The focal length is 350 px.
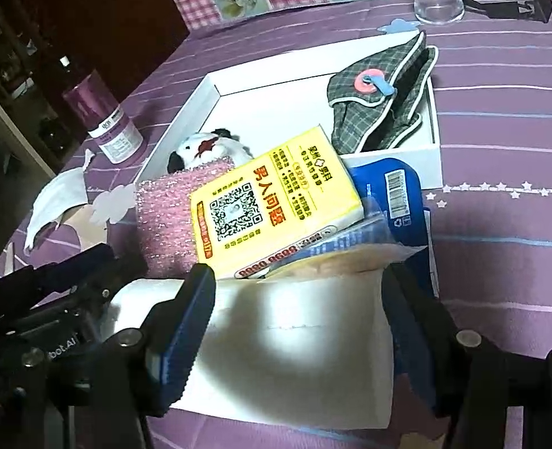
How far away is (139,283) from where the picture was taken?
18.3cm

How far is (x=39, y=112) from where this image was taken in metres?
2.055

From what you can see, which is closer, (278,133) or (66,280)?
(66,280)

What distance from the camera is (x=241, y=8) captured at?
2.001 ft

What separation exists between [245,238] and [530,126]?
0.237 metres

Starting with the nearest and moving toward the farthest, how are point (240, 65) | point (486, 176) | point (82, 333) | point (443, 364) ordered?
point (443, 364) → point (82, 333) → point (486, 176) → point (240, 65)

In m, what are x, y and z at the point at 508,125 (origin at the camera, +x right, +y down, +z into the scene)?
(0.189, -0.076, 0.228)

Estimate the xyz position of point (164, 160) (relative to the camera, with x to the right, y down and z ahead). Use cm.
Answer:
(-11.7, -6.5, 34.6)

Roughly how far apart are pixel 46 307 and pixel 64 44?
3.993 ft

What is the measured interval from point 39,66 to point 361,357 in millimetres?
1621

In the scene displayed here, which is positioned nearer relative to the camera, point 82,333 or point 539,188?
point 82,333

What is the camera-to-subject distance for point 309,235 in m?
0.187

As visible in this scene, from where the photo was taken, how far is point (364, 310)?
12.6cm

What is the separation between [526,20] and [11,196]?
3.332m

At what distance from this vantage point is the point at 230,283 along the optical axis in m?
0.150

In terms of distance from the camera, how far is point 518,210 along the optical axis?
0.607 feet

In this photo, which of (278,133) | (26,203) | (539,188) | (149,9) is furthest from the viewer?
(26,203)

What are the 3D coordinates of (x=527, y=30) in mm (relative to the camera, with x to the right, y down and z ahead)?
(306, -227, 290)

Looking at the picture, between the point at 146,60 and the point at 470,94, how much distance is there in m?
0.902

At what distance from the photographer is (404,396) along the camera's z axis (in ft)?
0.509

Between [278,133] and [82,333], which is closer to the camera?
[82,333]

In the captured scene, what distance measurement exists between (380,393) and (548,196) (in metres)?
0.174

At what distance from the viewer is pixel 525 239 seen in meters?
0.173
